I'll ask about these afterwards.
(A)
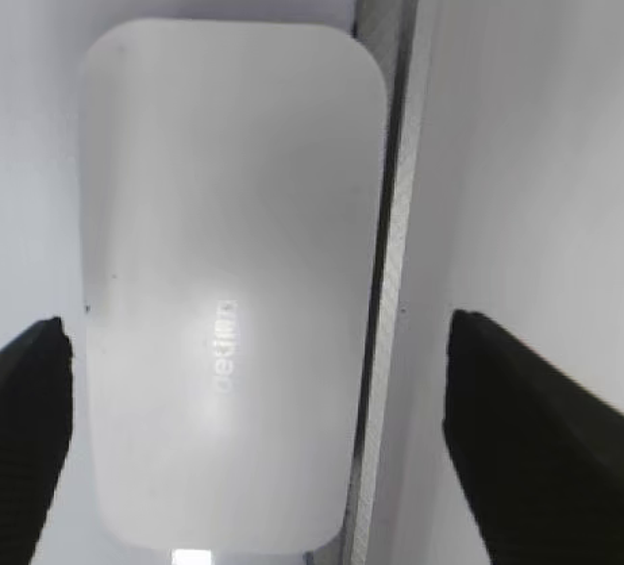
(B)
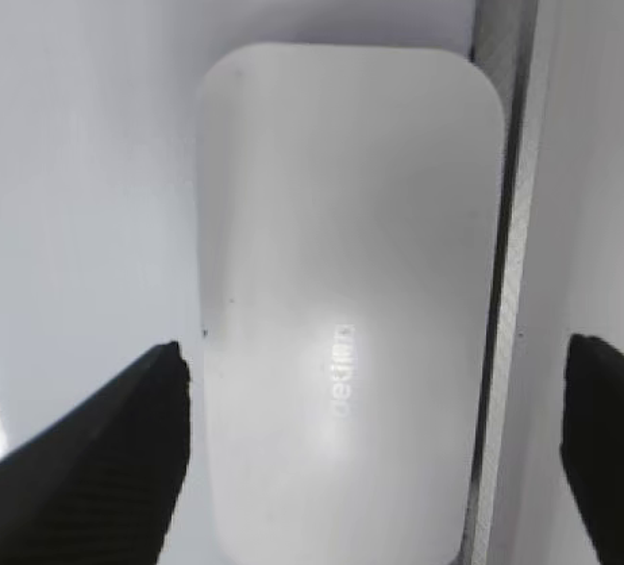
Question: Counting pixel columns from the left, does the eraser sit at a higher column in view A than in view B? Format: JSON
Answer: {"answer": "no"}

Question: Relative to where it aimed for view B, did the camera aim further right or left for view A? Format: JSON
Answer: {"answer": "right"}

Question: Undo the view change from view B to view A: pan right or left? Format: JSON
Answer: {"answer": "left"}

